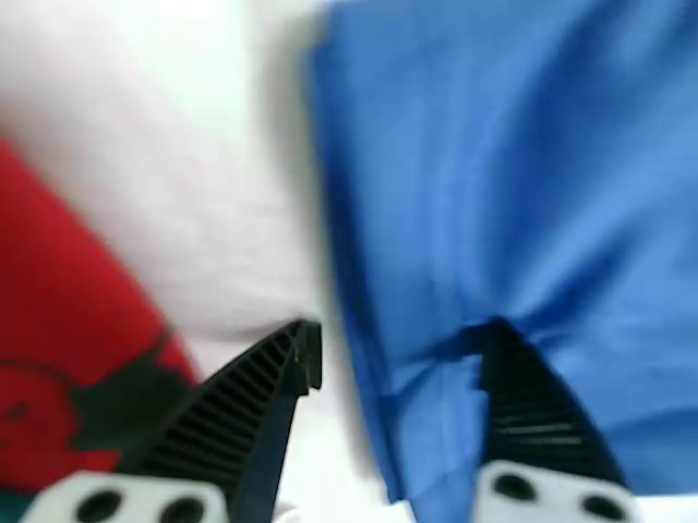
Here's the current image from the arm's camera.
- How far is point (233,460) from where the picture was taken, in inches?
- Approx. 3.3 inches.
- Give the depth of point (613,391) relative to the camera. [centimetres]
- Approx. 15.4 centimetres.
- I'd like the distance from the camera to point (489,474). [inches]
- Approx. 3.0 inches.
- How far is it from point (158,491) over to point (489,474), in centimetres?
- Approx. 4.9 centimetres.
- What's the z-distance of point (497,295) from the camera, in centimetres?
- Approx. 12.6 centimetres.
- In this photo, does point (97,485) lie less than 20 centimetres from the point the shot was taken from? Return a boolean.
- True
